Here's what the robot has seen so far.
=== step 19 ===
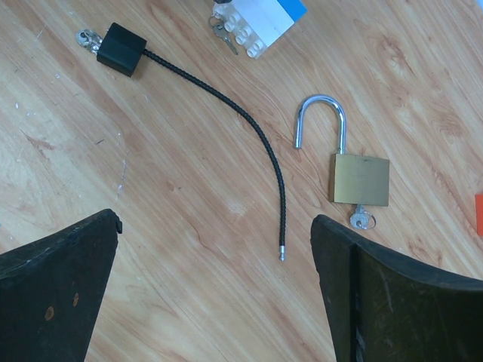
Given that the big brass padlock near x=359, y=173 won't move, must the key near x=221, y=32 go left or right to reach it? right
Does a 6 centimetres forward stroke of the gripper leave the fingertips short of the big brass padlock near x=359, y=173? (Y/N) Y.
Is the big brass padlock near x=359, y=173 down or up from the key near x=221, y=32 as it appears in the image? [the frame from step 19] down
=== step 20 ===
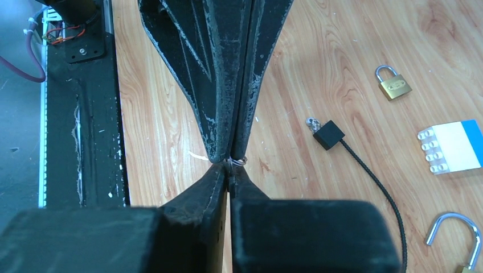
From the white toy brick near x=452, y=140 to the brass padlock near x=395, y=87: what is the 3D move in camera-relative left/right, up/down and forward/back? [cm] left by 4, then up by 8, then forward by 5
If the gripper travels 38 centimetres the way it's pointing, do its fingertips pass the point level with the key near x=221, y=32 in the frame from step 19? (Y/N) Y.
